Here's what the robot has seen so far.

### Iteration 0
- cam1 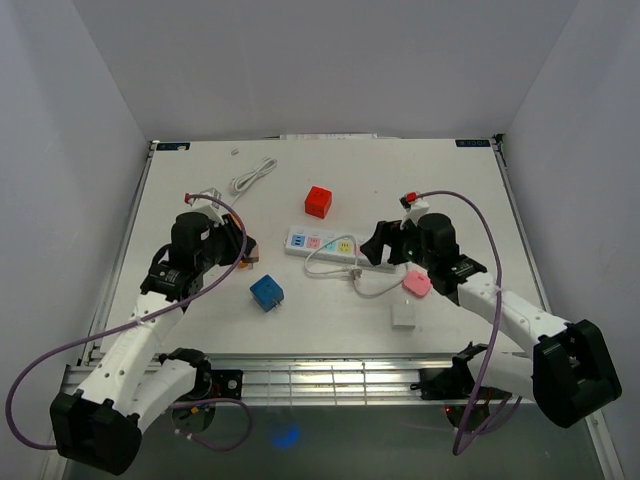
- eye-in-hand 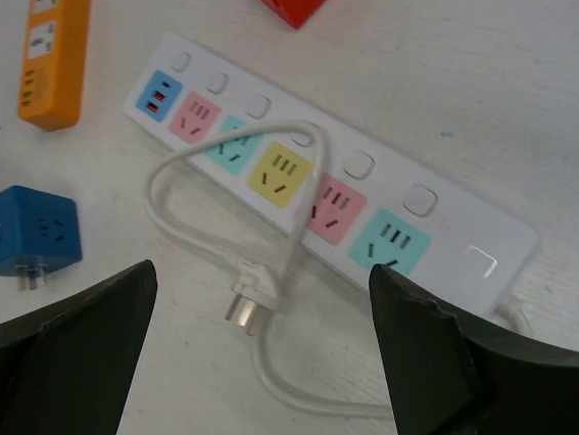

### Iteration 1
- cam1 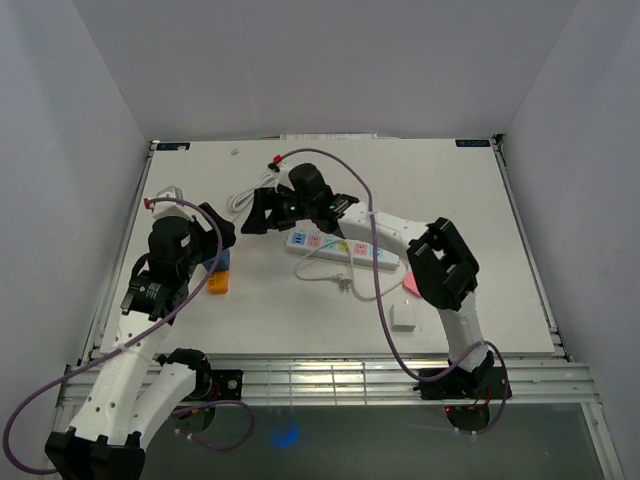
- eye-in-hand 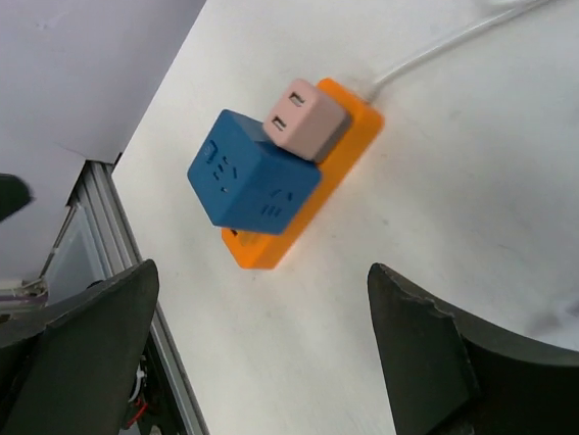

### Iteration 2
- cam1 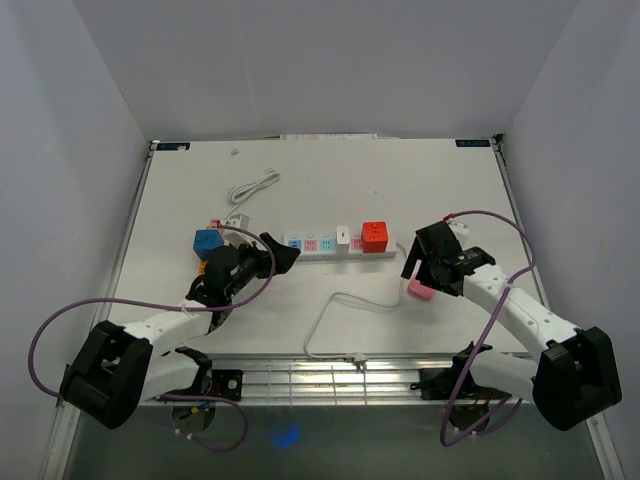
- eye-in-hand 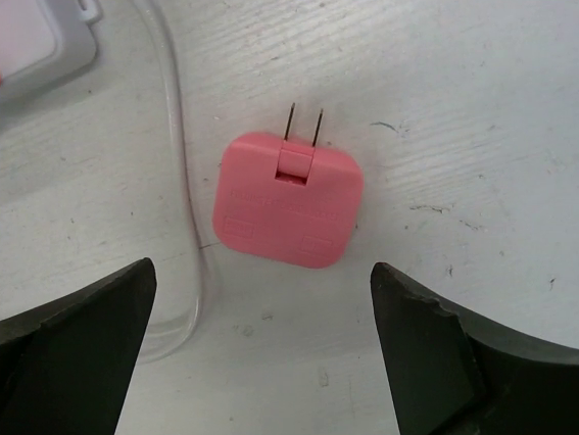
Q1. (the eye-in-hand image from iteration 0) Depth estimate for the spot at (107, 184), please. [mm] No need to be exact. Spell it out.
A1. Three hundred fifty-four millimetres.

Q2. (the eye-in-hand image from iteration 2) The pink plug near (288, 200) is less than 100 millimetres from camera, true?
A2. No.

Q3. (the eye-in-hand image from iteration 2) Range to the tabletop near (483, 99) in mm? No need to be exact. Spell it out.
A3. One hundred seventy-nine millimetres.

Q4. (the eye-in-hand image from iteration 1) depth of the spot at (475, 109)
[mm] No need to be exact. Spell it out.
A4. Two hundred fifty millimetres.

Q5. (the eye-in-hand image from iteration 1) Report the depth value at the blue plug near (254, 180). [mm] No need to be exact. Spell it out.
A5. Two hundred forty-five millimetres.

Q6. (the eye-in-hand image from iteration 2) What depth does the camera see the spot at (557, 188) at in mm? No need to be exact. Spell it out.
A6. One hundred eighty-nine millimetres.

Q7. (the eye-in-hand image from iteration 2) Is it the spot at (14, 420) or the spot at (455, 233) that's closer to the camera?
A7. The spot at (14, 420).

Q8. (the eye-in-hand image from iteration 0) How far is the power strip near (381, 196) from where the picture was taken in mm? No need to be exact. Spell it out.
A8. Two hundred thirty-two millimetres.

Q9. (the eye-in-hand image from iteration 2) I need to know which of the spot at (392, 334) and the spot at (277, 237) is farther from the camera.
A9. The spot at (277, 237).

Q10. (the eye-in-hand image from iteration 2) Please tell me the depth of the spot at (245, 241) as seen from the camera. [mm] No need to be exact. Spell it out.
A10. One hundred ninety-two millimetres.

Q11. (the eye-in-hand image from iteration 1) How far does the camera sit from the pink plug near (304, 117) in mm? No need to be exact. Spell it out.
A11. Two hundred thirty-nine millimetres.

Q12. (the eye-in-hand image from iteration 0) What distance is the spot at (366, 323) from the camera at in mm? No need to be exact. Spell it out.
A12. Two hundred fifty-one millimetres.

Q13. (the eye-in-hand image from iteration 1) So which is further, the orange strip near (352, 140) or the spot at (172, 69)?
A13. The spot at (172, 69).

